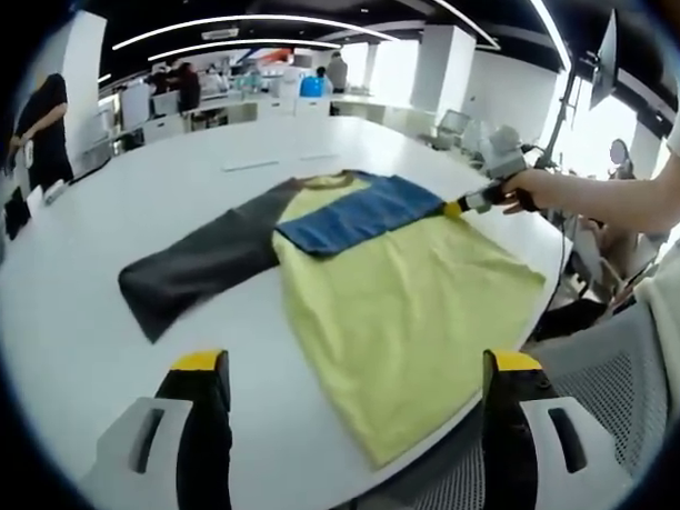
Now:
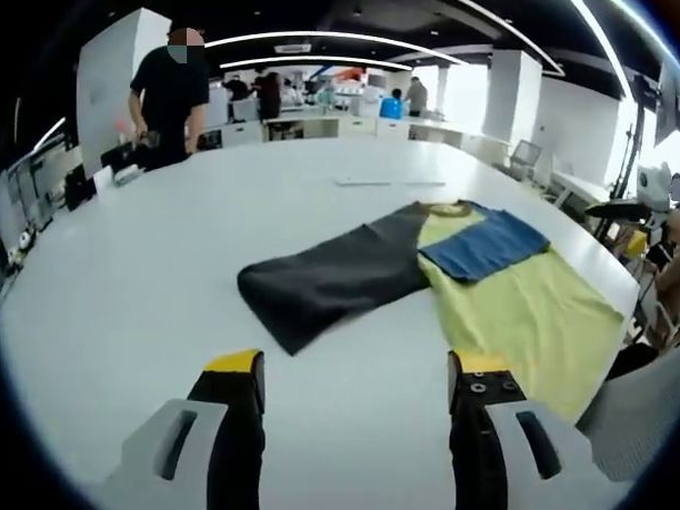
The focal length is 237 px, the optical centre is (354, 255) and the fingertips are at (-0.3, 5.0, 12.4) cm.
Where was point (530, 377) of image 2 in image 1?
[393, 354]
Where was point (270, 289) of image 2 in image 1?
[137, 285]
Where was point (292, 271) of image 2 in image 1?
[158, 265]
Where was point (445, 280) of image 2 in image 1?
[294, 256]
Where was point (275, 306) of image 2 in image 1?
[142, 300]
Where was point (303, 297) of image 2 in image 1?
[159, 288]
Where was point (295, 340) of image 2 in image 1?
[157, 329]
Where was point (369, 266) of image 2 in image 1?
[225, 249]
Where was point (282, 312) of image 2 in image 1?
[148, 305]
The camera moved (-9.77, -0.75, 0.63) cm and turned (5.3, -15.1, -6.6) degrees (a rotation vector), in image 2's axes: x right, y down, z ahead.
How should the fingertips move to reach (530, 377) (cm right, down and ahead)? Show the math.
Same point in image 1: (393, 354)
Lens distortion: too large to triangulate
Depth ≈ 15.1 cm
Right of the camera ≈ 16.3 cm
Down from the camera ≈ 11.3 cm
From the fingertips = (right, down, depth) − fingertips = (16.3, 11.3, 15.1) − (-0.3, 5.0, 12.4) = (16.6, 6.3, 2.7) cm
Between the fingers? no
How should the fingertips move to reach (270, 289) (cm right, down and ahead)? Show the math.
Same point in image 1: (137, 285)
Lens distortion: too large to triangulate
Depth ≈ 21.1 cm
Right of the camera ≈ -7.8 cm
Down from the camera ≈ 3.2 cm
From the fingertips = (right, down, depth) − fingertips = (-7.8, 3.2, 21.1) − (-0.3, 5.0, 12.4) = (-7.5, -1.8, 8.7) cm
Between the fingers? no
